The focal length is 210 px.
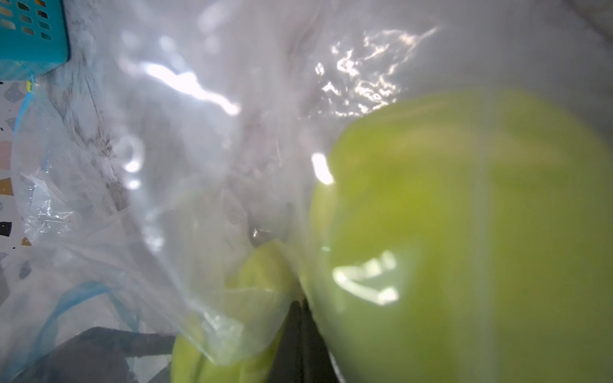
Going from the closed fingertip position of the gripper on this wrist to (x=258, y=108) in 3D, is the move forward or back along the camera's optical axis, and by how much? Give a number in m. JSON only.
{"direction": "forward", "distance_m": 0.029}

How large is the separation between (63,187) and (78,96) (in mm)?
200

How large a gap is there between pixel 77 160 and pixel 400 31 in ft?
1.42

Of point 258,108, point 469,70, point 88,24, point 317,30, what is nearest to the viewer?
point 469,70

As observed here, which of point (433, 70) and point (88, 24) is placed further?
point (88, 24)

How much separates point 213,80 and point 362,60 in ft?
0.32

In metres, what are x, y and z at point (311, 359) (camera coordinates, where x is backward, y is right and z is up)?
(-0.063, 0.003, -0.047)

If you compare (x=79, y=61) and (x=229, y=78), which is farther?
(x=79, y=61)

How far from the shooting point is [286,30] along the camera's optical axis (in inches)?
4.25

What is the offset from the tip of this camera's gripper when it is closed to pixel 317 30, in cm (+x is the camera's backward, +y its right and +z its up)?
(-0.4, 0.7, 12.0)

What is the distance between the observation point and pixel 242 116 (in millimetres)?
131

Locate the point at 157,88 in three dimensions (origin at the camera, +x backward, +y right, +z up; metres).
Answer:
(-0.176, -0.119, 0.078)

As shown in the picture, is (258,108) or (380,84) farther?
(258,108)

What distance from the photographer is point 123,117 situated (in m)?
0.22

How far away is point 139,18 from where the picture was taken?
17.5 cm

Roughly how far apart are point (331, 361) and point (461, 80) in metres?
0.10

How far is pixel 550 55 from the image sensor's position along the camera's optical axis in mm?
64

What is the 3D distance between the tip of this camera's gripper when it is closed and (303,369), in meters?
0.03

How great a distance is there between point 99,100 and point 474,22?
13.20 inches

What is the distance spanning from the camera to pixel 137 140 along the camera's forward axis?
0.21 meters

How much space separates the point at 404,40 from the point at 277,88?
62 mm

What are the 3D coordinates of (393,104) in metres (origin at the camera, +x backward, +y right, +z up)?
(-0.087, 0.037, 0.032)

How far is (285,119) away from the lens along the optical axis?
0.380 feet

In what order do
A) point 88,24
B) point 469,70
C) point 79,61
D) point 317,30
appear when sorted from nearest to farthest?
point 469,70
point 317,30
point 88,24
point 79,61

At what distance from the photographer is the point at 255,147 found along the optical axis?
5.11 inches

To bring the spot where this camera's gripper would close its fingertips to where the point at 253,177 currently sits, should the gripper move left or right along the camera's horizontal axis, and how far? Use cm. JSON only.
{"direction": "left", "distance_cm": 3.1}

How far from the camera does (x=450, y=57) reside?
2.99 inches
